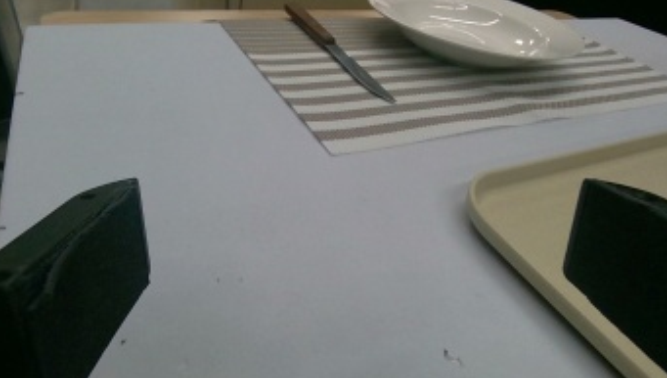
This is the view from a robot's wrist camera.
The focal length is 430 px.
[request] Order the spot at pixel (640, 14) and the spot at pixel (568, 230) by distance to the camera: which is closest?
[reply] The spot at pixel (568, 230) is nearer the lens.
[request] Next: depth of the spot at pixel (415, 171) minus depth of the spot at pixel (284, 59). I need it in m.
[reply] -0.098 m, approximately.
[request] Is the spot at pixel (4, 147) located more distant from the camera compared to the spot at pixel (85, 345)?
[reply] yes
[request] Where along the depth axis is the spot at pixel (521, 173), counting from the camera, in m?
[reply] Depth: 0.255 m.
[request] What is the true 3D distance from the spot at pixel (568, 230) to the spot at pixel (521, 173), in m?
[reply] Somewhere around 0.041 m.
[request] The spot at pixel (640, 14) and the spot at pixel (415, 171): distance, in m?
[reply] It comes to 1.012 m.
